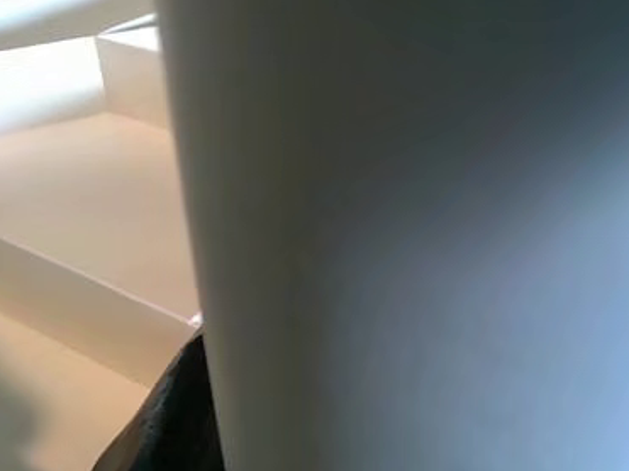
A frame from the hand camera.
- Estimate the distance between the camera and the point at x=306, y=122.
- roughly 4.6 centimetres
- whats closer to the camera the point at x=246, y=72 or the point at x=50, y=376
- the point at x=246, y=72
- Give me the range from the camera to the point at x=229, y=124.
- roughly 5.0 centimetres
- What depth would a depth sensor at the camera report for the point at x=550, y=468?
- roughly 4.9 centimetres
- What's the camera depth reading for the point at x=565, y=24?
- roughly 3.9 centimetres
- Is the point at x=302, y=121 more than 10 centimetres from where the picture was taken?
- no
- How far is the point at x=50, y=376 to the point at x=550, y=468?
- roughly 15.6 centimetres
